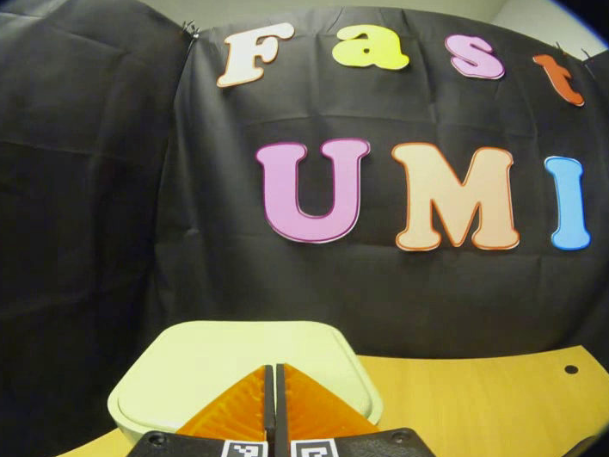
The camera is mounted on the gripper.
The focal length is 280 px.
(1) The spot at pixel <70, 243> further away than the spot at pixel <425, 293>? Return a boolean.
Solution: False
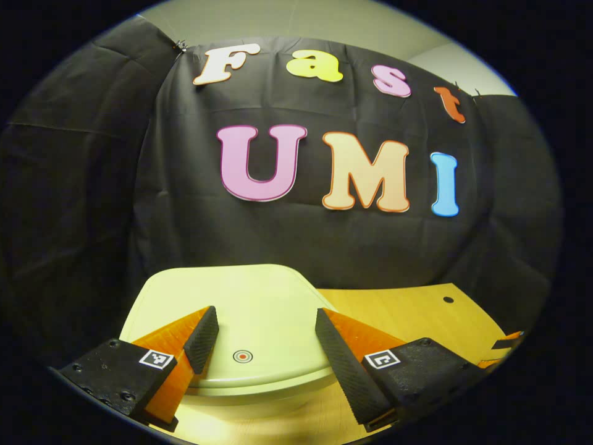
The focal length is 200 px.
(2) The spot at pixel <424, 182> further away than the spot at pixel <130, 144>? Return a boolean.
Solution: True
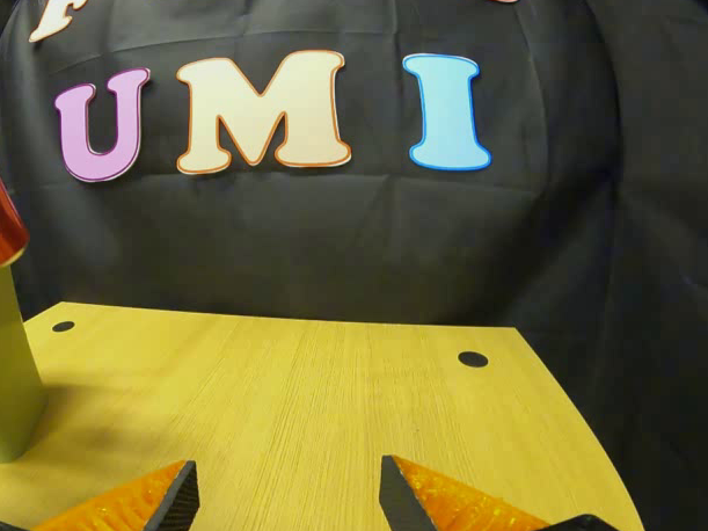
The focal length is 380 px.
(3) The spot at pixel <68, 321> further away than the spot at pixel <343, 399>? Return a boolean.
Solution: True
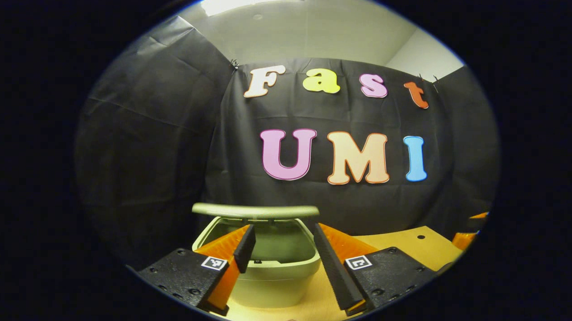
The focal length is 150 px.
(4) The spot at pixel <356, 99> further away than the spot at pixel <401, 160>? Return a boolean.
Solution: True
